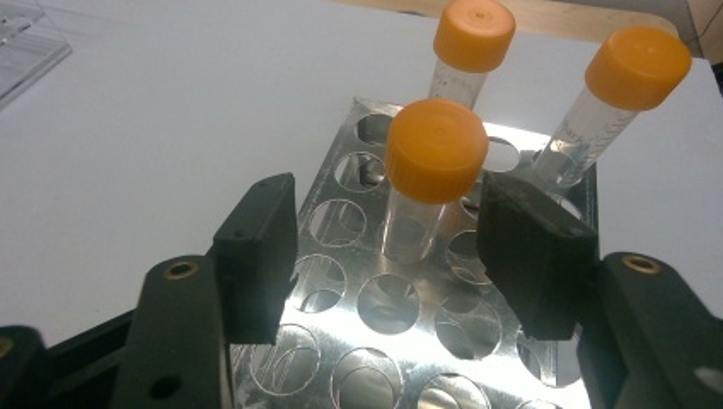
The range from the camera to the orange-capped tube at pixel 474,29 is 4 inches.
